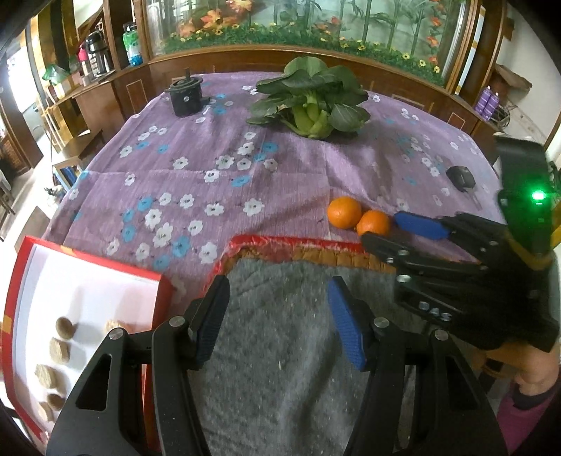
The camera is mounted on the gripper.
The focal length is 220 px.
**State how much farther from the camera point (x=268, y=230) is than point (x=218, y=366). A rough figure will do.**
7 centimeters.

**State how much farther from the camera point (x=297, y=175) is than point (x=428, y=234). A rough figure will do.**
9 centimeters.

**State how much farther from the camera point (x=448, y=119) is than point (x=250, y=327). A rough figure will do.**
79 centimeters.

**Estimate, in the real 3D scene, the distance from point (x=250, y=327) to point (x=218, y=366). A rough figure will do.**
4 centimeters.

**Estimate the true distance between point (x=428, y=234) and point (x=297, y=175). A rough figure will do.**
16 centimeters.

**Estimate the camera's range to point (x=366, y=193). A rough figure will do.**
22 centimeters.

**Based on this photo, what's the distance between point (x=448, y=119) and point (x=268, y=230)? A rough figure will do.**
152 centimeters.

